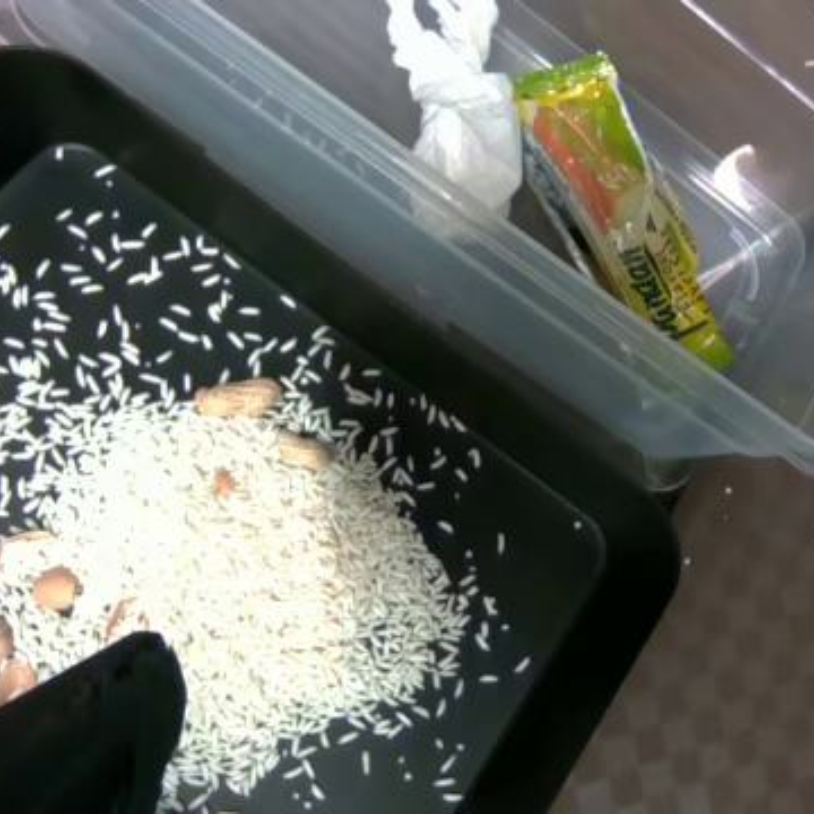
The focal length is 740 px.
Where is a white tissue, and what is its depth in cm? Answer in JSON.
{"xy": [469, 143], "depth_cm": 25.1}
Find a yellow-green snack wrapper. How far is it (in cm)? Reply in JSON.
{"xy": [611, 191], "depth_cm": 27.7}
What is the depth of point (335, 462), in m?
0.26
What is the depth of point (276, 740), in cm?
23.7
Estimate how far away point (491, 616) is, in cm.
26.3
